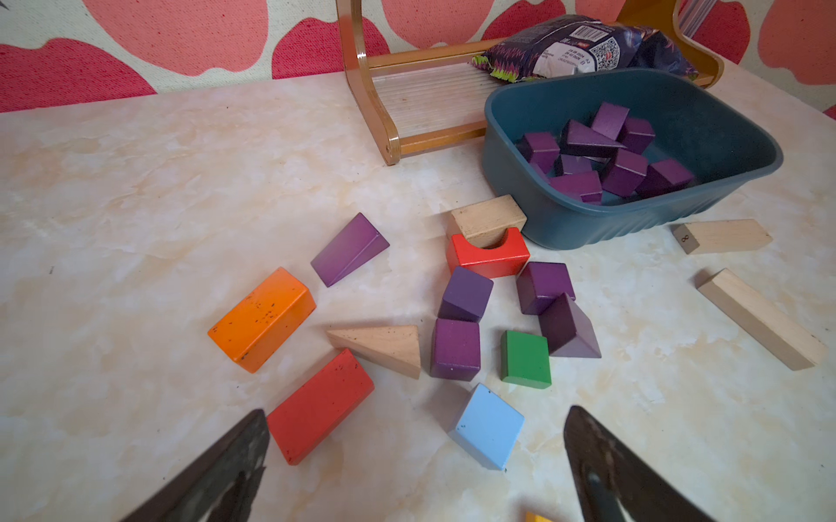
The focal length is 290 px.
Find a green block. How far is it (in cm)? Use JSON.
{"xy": [524, 359], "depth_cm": 19.9}
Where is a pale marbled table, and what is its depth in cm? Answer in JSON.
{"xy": [135, 203], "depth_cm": 27.3}
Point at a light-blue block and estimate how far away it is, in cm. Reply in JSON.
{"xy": [486, 424], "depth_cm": 16.3}
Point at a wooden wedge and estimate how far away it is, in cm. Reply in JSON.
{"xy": [379, 348], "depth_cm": 18.4}
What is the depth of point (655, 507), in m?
0.06
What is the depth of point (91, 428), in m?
0.18
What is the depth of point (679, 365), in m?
0.22
